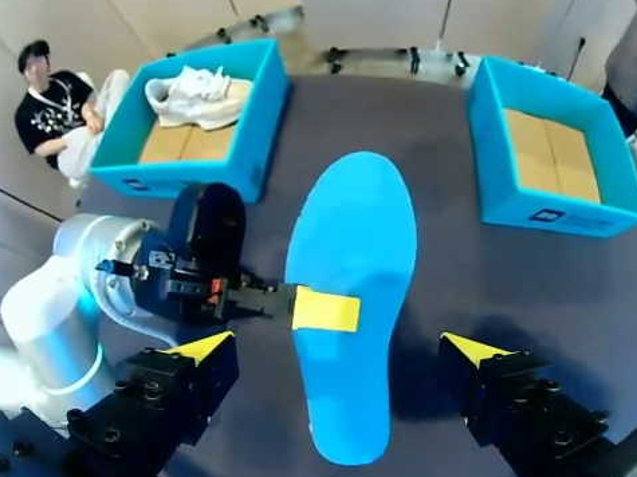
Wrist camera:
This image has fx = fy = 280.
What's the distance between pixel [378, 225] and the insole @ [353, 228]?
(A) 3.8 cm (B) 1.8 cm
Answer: (B) 1.8 cm
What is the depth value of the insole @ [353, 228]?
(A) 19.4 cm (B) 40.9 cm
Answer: (A) 19.4 cm
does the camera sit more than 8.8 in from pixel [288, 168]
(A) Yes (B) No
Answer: (A) Yes
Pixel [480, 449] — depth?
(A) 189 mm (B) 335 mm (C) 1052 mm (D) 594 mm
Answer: (B) 335 mm
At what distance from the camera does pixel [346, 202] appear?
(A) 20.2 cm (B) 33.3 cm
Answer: (A) 20.2 cm
